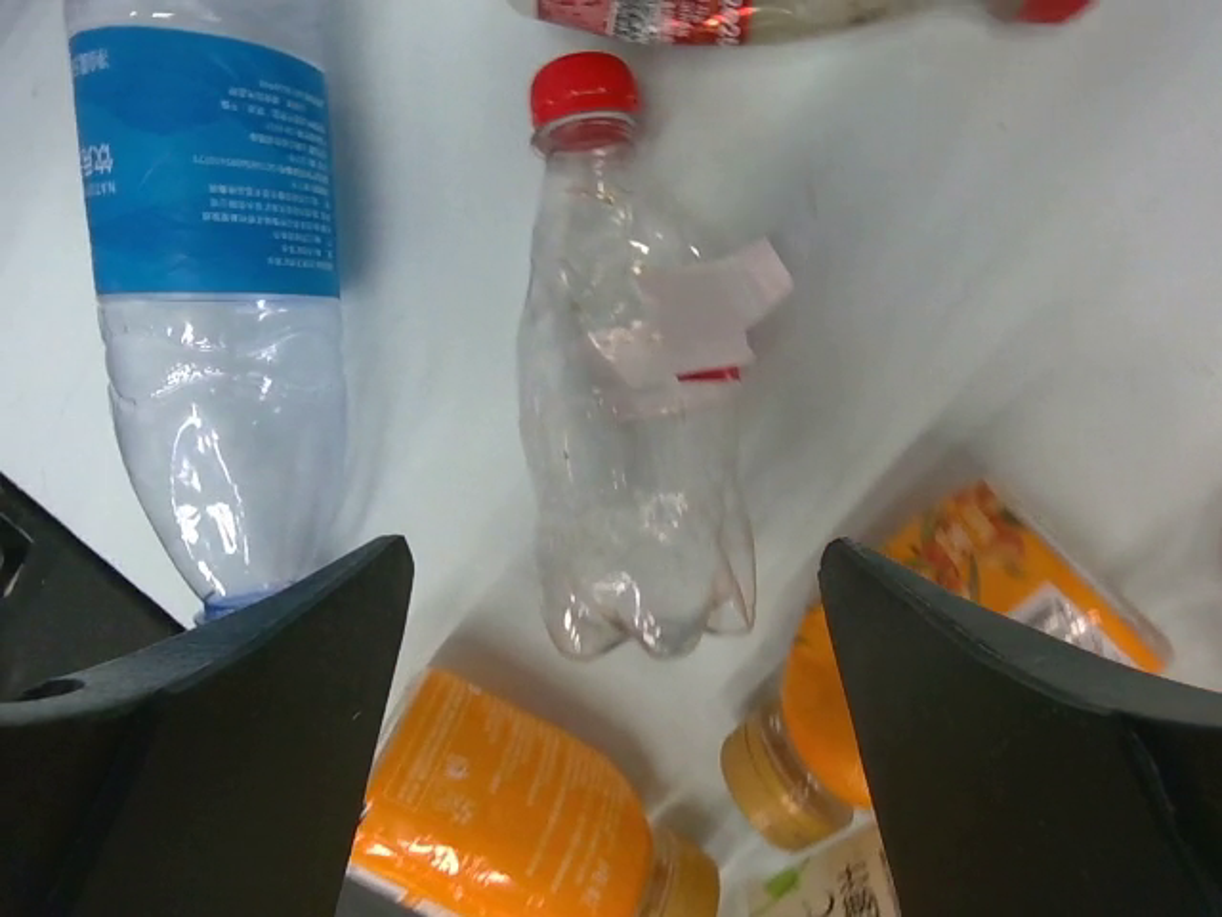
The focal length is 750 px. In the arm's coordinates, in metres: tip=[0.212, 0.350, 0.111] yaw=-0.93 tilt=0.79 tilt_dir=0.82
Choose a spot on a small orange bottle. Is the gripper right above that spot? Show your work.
Small orange bottle: at (499, 816)
Spot straight below the gripper: (668, 484)
Gap right in the image ≈ -0.042 m
Gap up in the image ≈ -0.088 m
Image right, in the arm's axes = (cos(yaw), sin(yaw)) = (cos(-0.93), sin(-0.93)) = (0.598, -0.802)
Image up, in the arm's axes = (-sin(yaw), cos(yaw)) = (0.802, 0.598)
Move = gap right × image right + gap up × image up = -0.042 × (0.598, -0.802) + (-0.088) × (0.802, 0.598) = (-0.096, -0.019) m
Target = tip + move = (0.212, 0.350) + (-0.096, -0.019) = (0.116, 0.331) m
Length of the move = √((-0.096)² + (-0.019)²) = 0.098 m
Lined up (within 0.02 m)? 0.098 ≥ 0.02, so no
